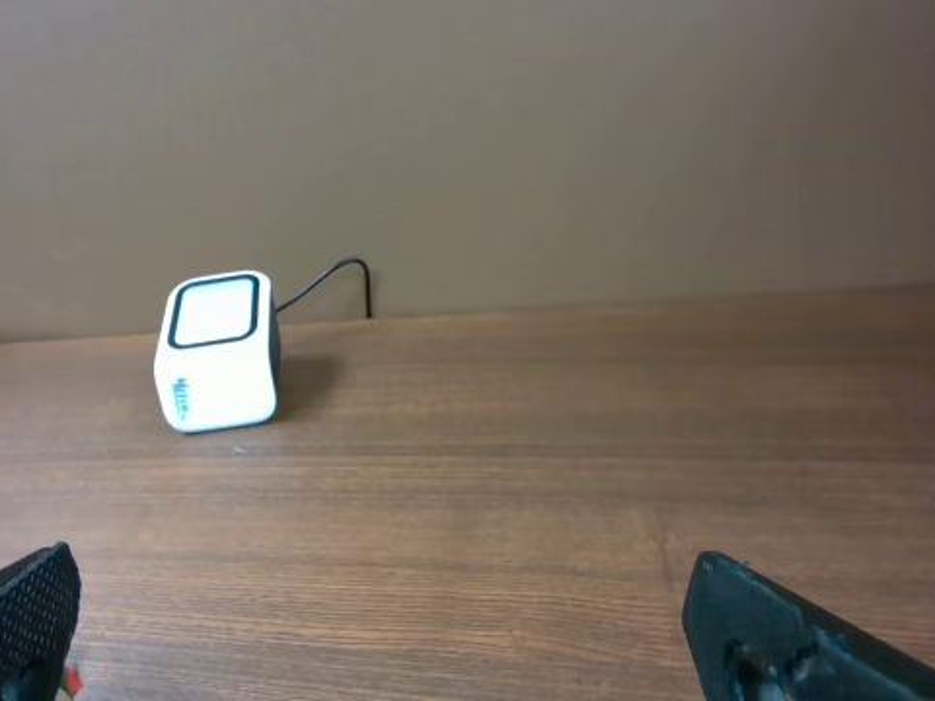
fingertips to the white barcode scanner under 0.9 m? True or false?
True
